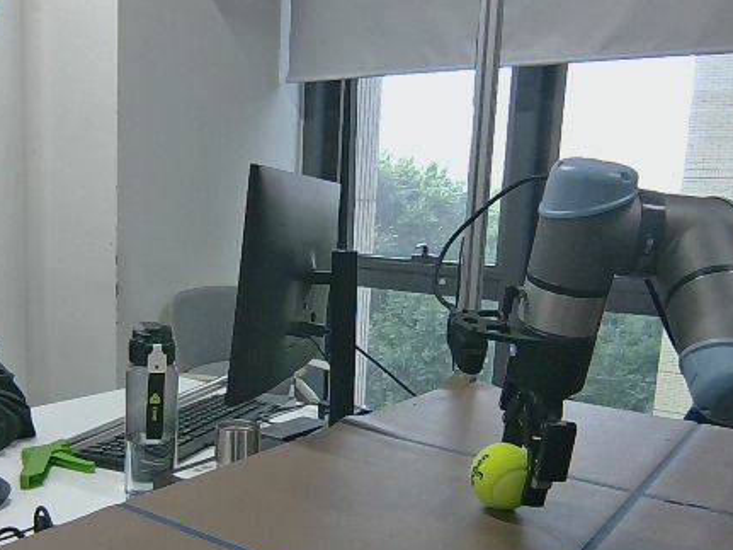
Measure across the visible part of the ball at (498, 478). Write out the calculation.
True size ≈ 6.4 cm
Endpoints: (498, 443), (498, 508)
Size in the image = 508 - 443 = 65 px
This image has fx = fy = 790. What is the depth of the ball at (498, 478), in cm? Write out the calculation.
Depth = focal length · true size / size in the image = 790 · 6.4 / 65 = 77.8 cm
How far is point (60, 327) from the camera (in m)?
2.543
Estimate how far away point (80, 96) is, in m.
2.355
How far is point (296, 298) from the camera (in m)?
1.239
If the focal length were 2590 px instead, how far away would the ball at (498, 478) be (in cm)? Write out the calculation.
Depth = focal length · true size / size in the image = 2590 · 6.4 / 65 = 255.0 cm
